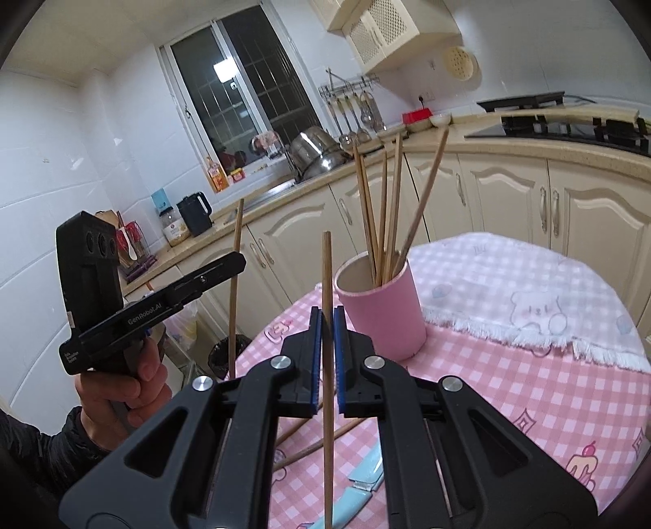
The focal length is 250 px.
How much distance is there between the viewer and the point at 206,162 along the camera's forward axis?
1.517 metres

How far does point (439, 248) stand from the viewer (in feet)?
1.385

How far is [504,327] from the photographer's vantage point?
22.3cm

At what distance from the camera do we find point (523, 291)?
0.246m

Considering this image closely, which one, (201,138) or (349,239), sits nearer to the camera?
(349,239)

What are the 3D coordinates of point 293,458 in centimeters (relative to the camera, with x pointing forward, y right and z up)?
(19.0, -3.5, -21.4)

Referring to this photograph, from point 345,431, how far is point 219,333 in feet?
4.163

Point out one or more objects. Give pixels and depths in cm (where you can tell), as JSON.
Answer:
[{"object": "pink cup", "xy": [383, 313], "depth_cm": 23.2}, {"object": "bin", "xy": [224, 354]}, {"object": "pink checked cloth", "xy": [529, 399]}, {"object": "white bear towel", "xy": [529, 301], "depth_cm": 22.9}, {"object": "light blue utensil", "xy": [362, 484]}]

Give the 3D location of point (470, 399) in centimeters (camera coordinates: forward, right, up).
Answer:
(5.7, 4.3, -4.5)

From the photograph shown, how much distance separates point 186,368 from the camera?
982 millimetres

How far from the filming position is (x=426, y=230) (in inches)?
54.04

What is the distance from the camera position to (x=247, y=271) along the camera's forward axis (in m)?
1.198

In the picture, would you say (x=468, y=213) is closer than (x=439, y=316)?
No

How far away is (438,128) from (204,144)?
1.596 meters

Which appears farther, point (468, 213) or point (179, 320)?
point (179, 320)

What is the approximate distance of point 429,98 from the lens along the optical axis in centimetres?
145.2

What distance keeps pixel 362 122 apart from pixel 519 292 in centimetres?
169.0

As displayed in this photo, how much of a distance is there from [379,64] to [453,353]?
173.7 cm
